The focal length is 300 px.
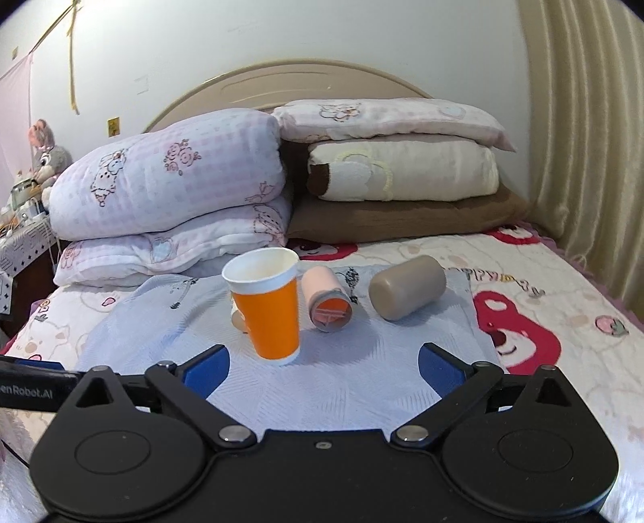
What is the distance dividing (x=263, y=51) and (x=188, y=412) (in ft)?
4.119

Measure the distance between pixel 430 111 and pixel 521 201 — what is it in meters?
0.354

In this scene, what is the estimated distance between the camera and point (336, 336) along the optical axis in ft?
1.386

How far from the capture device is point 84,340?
455 mm

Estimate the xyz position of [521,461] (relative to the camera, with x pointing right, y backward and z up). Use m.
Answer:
(0.039, -0.042, -0.036)

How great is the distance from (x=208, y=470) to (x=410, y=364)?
0.350 meters

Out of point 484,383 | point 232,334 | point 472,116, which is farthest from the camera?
point 472,116

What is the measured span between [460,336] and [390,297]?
0.390 feet

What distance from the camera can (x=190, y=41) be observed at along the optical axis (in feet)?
2.774

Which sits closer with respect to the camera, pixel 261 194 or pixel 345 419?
pixel 345 419

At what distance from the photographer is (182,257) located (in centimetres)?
60.7

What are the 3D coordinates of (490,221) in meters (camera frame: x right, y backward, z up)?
(0.446, -0.702, 0.160)

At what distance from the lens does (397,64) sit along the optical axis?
917 mm

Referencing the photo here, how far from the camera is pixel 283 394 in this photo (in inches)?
13.33

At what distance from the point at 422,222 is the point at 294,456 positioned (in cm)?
72.7

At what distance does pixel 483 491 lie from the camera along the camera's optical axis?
3.7 centimetres

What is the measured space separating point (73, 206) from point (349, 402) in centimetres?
73.2

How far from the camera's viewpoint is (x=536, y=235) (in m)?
0.689

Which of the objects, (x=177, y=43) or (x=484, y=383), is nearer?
(x=484, y=383)

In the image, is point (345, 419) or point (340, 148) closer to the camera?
point (345, 419)

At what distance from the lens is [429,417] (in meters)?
0.063

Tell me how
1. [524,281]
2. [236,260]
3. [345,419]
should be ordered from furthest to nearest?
[524,281], [236,260], [345,419]

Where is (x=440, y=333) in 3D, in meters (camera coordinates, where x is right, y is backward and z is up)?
(0.168, -0.406, -0.076)
